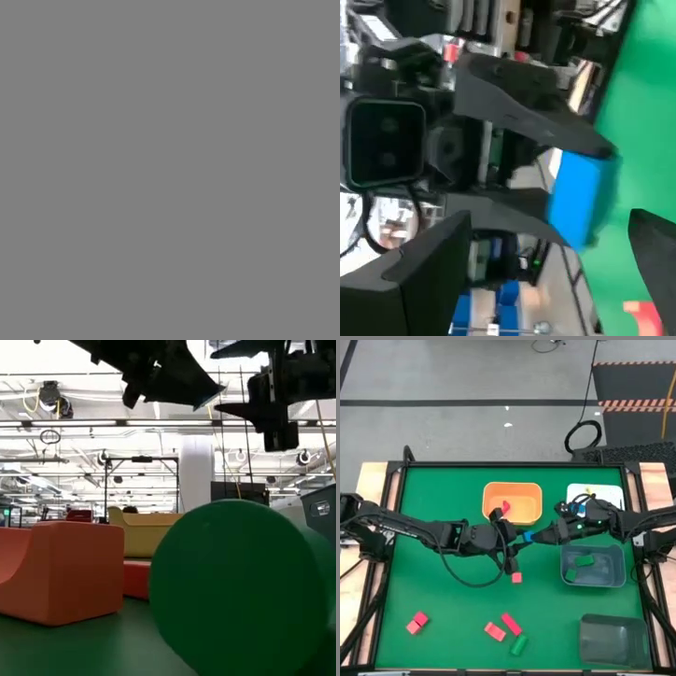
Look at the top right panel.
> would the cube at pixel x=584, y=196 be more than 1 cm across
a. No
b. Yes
b
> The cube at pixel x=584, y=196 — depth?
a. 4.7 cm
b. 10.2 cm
b
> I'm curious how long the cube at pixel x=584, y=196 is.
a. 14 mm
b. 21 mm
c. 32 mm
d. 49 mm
c
